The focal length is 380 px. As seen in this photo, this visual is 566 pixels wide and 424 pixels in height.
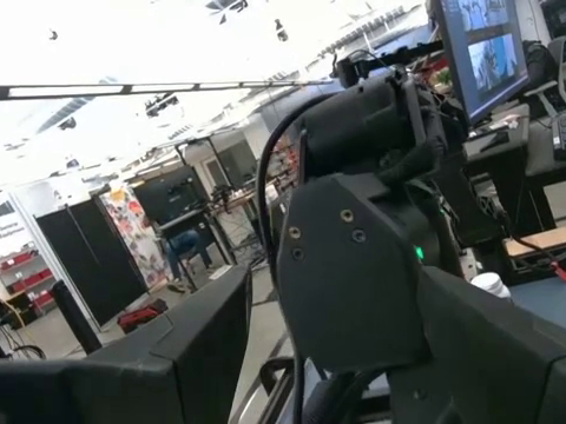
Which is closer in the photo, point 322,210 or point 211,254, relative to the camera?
point 322,210

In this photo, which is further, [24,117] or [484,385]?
[24,117]

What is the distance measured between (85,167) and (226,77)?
1.998 meters

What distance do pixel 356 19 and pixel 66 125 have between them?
3625 mm

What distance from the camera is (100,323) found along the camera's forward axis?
4.443 metres

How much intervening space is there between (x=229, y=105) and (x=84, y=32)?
176.1 cm

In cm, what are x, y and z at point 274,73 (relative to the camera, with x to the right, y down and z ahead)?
(-10.6, -174.6, 483.4)

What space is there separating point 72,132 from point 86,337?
2.422m

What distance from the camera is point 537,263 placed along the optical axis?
61.5 centimetres

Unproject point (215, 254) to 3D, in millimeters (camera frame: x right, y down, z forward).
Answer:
(-766, 490, 4392)

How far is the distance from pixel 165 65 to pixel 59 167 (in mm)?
1695

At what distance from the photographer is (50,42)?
3502mm

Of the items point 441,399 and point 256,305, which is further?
point 256,305

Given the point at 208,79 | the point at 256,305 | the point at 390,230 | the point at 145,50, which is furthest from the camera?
the point at 208,79

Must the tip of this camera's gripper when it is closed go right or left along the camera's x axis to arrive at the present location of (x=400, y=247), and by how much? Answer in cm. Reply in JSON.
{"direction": "right", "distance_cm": 2.6}

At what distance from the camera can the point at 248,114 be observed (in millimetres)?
4950

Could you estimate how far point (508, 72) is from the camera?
1.142 metres

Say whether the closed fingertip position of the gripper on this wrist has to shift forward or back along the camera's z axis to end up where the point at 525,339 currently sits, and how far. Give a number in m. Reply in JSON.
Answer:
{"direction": "back", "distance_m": 0.047}

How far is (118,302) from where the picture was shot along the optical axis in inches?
182.16

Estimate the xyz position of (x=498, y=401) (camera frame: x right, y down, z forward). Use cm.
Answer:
(4.0, 3.5, 6.8)

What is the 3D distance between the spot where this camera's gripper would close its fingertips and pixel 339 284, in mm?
38

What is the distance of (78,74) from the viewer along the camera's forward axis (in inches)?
144.95

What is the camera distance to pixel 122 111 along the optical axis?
465.1 cm

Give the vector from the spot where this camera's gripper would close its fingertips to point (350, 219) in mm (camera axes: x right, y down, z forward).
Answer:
(10, -17, 34)

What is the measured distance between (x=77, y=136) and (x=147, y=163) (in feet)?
2.671

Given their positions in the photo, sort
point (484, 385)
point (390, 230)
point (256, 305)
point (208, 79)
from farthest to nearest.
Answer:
point (208, 79) > point (256, 305) > point (390, 230) > point (484, 385)

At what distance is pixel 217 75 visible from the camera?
460.8 centimetres
